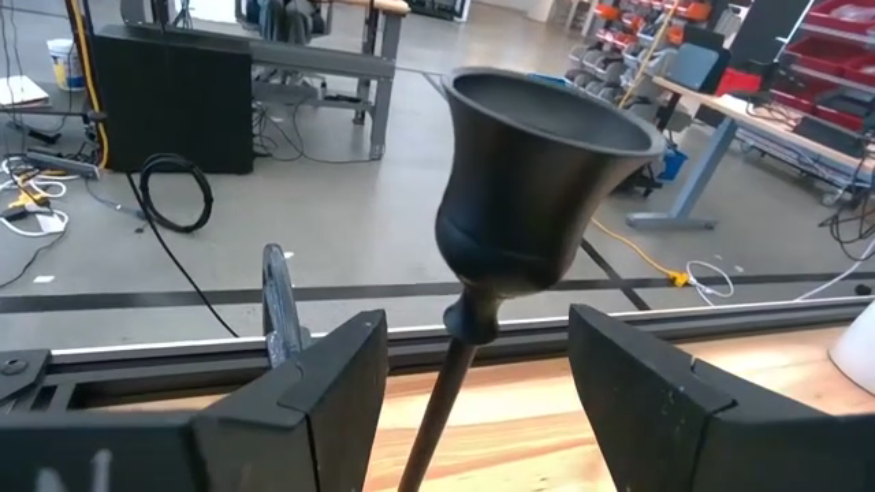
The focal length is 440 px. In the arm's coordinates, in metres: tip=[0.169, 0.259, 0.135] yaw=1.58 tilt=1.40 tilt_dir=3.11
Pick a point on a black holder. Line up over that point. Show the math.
Black holder: pixel (527, 205)
Going straight down, the gripper lands at: (482, 327)
Gap right in the image: about -0.008 m, after correcting for the viewing angle (in raw pixels, the point is right of the landing spot)
Gap up in the image: about -0.027 m, after correcting for the viewing angle (in raw pixels, the point is above the landing spot)
Image right, in the arm's axes = (cos(yaw), sin(yaw)) = (cos(1.58), sin(1.58)) = (-0.009, 1.000)
Image up, in the arm's axes = (-sin(yaw), cos(yaw)) = (-1.000, -0.009)
Move = gap right * image right + gap up * image up = -0.008 * (-0.009, 1.000) + (-0.027) * (-1.000, -0.009) = (0.027, -0.008) m
Goal = tip + move = (0.169, 0.259) + (0.027, -0.008) = (0.196, 0.251) m
Distance to move = sqrt(0.027^2 + (-0.008)^2) = 0.028 m
Lined up before moving (within 0.02 m)? 0.028 >= 0.02, so no
